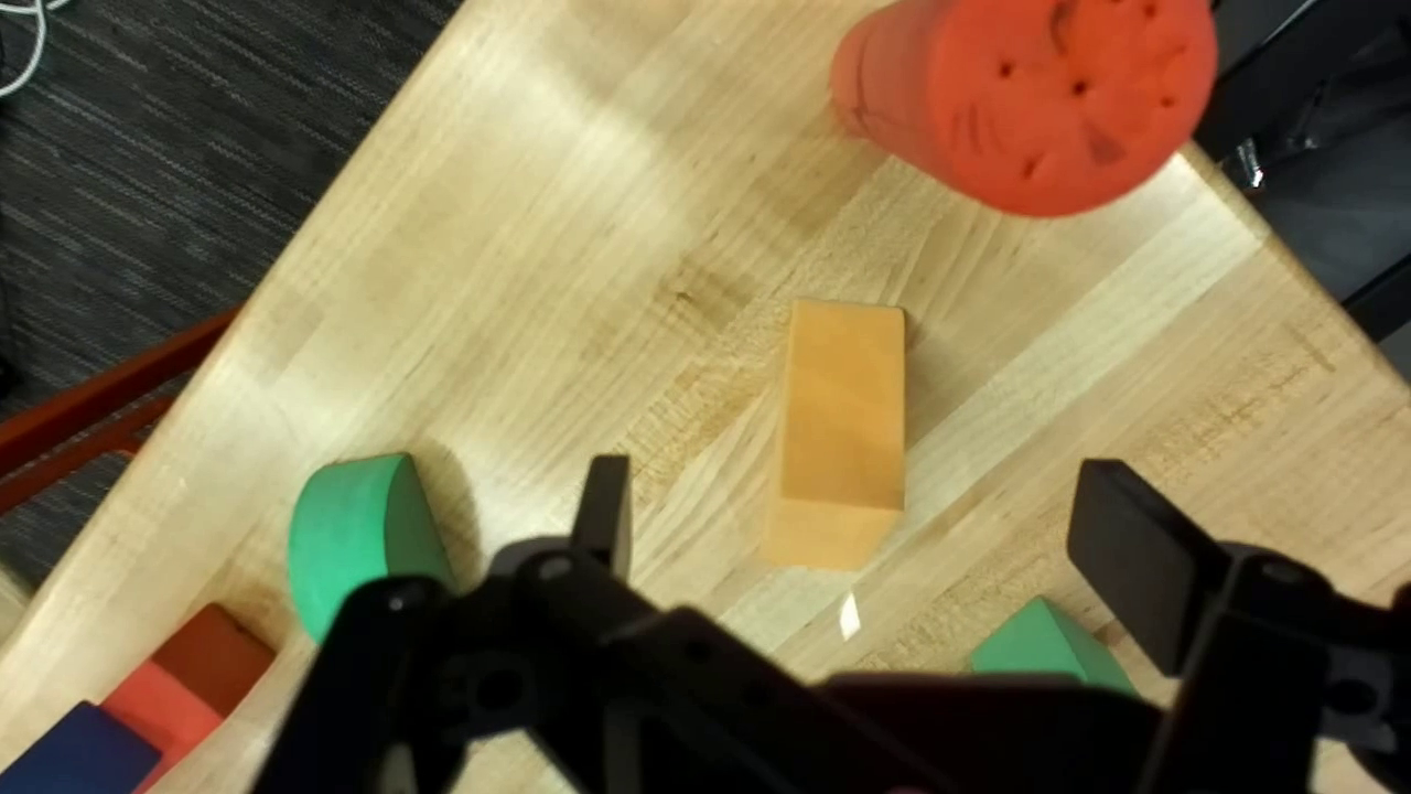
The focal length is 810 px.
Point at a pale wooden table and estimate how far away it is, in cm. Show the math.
Pixel: (529, 243)
Opposite edges: (166, 415), (1330, 301)
Apparent size = sqrt((1330 - 166)^2 + (415 - 301)^2) = 1170 px
True size: about 41.2 cm
Depth = focal length * true size / apparent size = 810 * 41.2 / 1170 = 28.5 cm
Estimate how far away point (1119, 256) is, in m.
0.266
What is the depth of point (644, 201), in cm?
26.8
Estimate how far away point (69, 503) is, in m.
1.446
